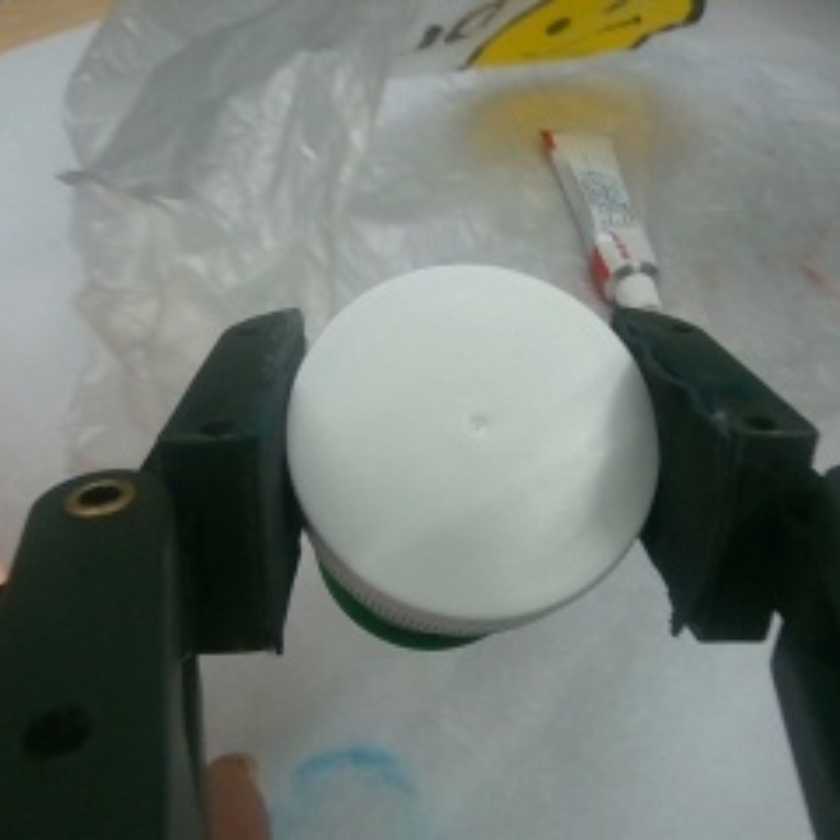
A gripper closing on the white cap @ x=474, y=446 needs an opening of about four centimetres.
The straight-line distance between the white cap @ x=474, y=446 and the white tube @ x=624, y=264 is twenty-three centimetres.
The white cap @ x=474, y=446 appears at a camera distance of seven centimetres.
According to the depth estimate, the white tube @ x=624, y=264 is twenty-eight centimetres from the camera.
